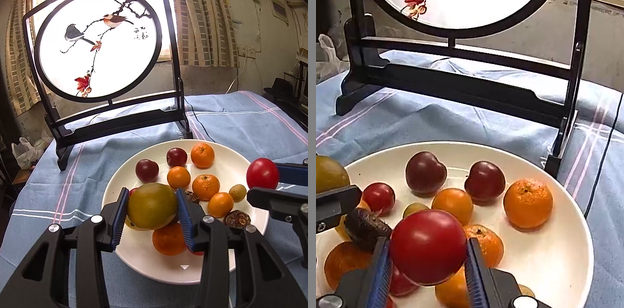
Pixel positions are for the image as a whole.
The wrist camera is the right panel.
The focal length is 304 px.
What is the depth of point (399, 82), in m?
0.472
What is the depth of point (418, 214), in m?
0.117
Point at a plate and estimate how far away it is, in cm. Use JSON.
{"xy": [565, 258], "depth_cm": 22.6}
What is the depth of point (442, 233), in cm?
10.9
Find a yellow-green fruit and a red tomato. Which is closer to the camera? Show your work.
Yellow-green fruit: pixel (317, 177), depth ≈ 16.6 cm
Red tomato: pixel (428, 246), depth ≈ 10.6 cm
Depths: 10.6 < 16.6
Closer: red tomato
